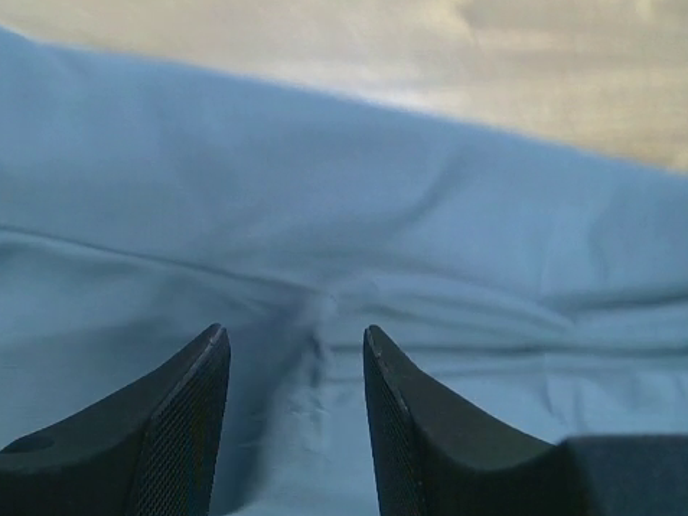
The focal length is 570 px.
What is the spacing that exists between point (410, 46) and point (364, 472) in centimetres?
16.6

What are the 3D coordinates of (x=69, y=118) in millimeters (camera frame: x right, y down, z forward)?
(-86, -44, 173)

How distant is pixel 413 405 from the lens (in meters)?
0.090

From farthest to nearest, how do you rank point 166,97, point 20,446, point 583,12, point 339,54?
1. point 583,12
2. point 339,54
3. point 166,97
4. point 20,446

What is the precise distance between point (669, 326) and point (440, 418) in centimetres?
25.3

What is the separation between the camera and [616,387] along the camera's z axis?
277mm

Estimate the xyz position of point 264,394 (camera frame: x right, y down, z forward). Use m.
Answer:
(-0.029, 0.050, 0.207)

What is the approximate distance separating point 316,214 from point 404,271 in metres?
0.044

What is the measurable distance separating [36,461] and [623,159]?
0.274 meters

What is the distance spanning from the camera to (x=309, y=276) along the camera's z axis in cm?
21.0

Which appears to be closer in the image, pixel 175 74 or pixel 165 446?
pixel 165 446

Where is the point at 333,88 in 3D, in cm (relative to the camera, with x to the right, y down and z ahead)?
(-0.4, -6.3, 21.0)

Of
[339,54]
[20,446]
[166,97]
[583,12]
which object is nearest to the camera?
[20,446]

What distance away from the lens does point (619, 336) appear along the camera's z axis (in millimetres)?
275

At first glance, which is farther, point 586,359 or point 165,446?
point 586,359

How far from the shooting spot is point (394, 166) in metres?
0.221

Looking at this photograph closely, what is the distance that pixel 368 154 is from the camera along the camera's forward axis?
216 millimetres

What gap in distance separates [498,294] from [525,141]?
0.066 meters

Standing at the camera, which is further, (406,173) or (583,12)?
(583,12)

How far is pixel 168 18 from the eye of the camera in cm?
18.5

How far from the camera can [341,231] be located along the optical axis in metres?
0.214

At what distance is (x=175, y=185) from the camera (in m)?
0.188

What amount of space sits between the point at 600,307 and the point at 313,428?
0.487ft
